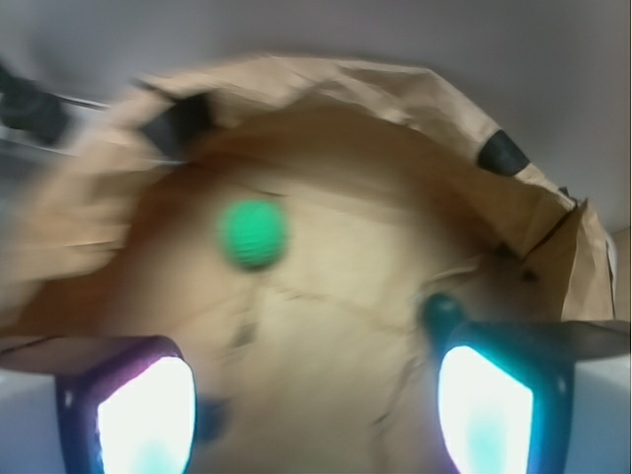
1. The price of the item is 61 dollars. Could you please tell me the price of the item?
61 dollars
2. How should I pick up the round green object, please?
Grip it gently from both sides.
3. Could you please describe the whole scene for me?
The camera looks down into what appears to be an open brown paper bag, with a round green object and a few dark, blurry items inside. Two gripper fingers with brightly glowing pads show at the bottom corners, and a grey surface lies beyond the bag.
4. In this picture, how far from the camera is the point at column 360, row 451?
About 19.1 centimetres
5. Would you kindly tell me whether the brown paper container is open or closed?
It is open, with its inside visible.
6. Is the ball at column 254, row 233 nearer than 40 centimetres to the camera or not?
Yep
